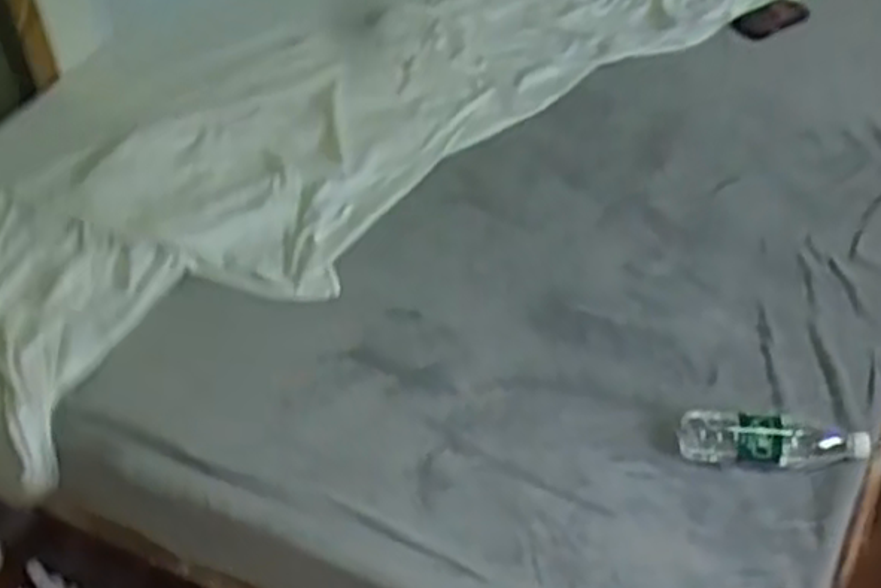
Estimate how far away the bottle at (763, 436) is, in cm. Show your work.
Edges: (676, 435), (872, 447)
True span ≈ 25.0 cm
Apparent span = √((872 − 676)² + (447 − 435)²) = 196 px
Focal length ≈ 1040 px
Distance from the camera = focal length × true span / apparent span = 1040 × 25.0 / 196 = 132.7 cm
